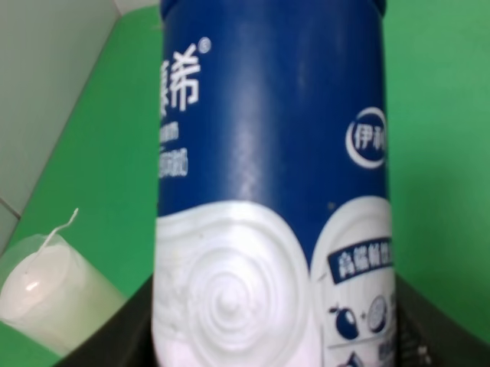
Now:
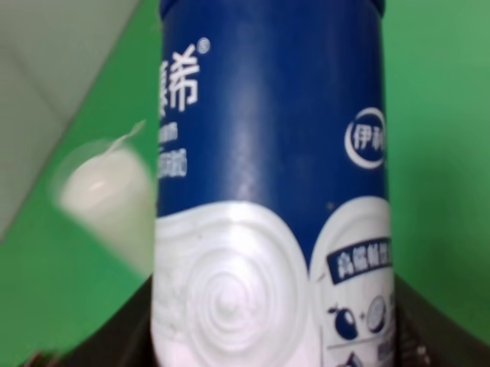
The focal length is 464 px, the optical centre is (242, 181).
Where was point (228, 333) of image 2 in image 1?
moved
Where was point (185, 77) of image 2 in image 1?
moved
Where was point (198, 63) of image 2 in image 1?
moved
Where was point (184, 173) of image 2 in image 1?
moved
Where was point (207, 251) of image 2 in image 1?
moved
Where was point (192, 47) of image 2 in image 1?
moved
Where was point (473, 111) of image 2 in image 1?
[402, 134]
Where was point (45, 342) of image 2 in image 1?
out of view
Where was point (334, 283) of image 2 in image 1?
moved
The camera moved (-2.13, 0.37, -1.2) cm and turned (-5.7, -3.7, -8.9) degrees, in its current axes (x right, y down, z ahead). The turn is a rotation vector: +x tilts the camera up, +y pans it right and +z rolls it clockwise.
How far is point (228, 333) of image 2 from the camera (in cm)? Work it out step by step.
Match in image 1: it moved, so can't triangulate
Depth ~ 7.4 cm
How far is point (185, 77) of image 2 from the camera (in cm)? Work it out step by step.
Match in image 1: it moved, so can't triangulate
Depth ~ 8.2 cm
